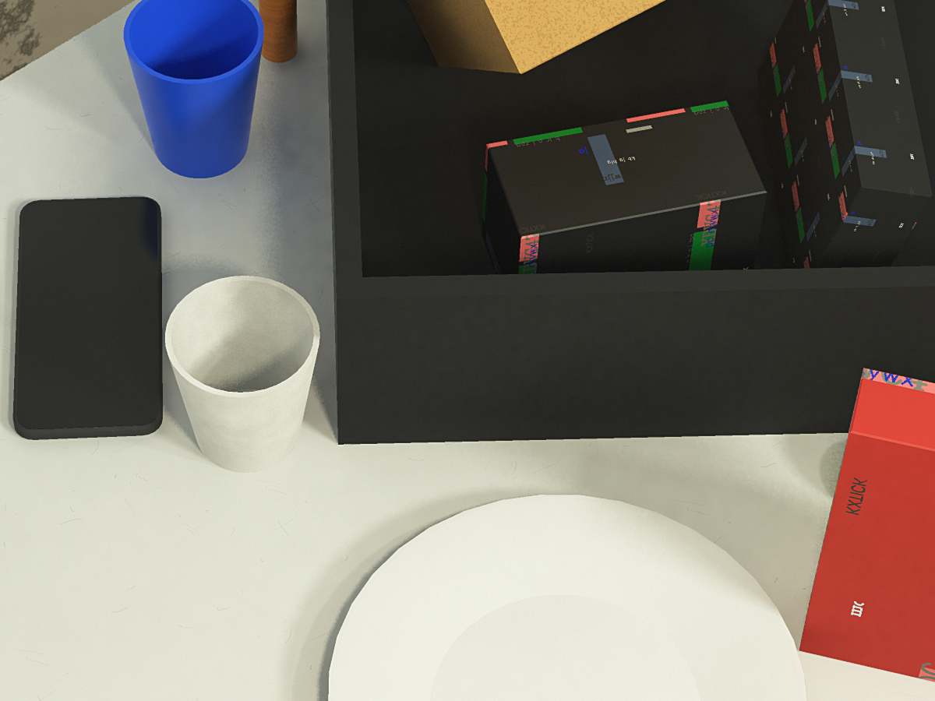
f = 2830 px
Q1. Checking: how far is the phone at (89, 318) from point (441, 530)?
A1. 0.23m

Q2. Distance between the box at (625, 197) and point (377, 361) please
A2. 0.16m

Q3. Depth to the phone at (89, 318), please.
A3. 1.48m

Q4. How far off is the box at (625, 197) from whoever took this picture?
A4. 1.46m

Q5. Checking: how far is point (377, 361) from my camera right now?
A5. 1.40m

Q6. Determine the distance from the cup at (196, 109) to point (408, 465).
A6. 0.23m

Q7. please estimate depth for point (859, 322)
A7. 1.39m

